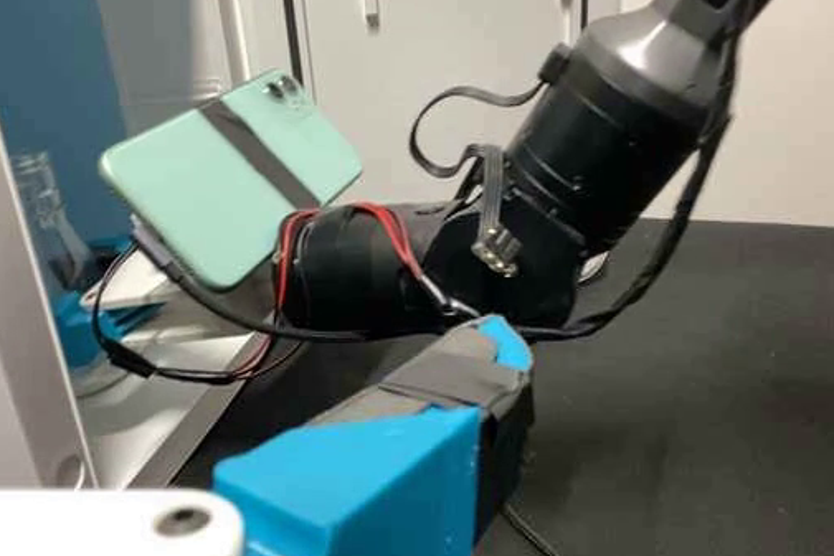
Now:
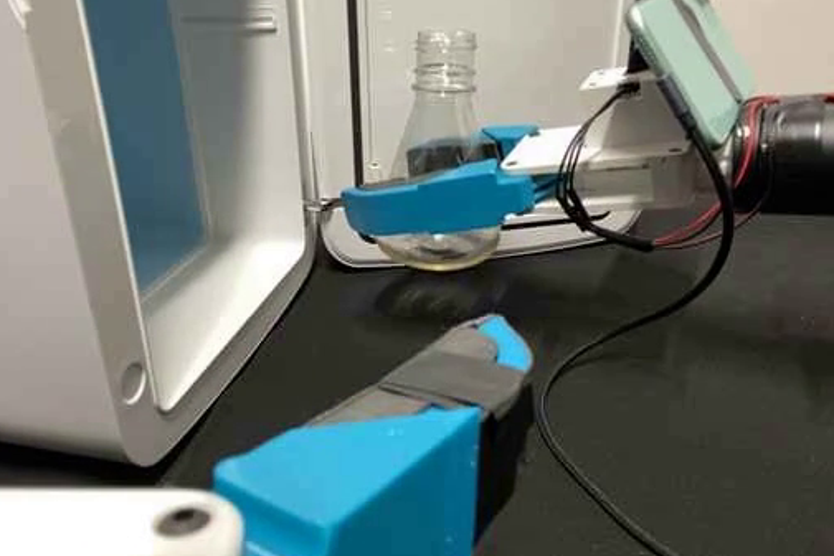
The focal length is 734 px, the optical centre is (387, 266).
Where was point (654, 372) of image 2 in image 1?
[619, 424]
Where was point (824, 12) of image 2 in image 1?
[776, 45]
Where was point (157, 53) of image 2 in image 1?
[106, 130]
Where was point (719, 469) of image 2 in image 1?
[682, 528]
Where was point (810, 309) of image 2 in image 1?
[778, 347]
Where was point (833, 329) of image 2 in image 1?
[801, 367]
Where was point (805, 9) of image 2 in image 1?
[756, 43]
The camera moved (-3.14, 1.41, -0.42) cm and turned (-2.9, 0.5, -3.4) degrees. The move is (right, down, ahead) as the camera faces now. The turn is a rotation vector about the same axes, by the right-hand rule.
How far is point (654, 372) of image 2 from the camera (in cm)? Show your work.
Same point in image 1: (619, 424)
Lens distortion: small
Without the rotation = (619, 424) rotated by (2.9, -0.5, 3.4) degrees = (601, 398)
Disparity in x = 601 − 654 = -53 px
Pixels from centre = 601 − 387 = 214 px
Depth = (focal length × move right − pixels from centre × move ahead) / disparity = (734 × (-3.14) − 214 × (-0.42)) / (-53) = (-2304.76 − (-89.88)) / (-53) = -2214.88 / (-53) = 41.8 cm
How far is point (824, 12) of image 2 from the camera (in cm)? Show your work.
Same point in image 1: (776, 45)
Lens distortion: too large to triangulate
Estimated depth ≈ 61.5 cm
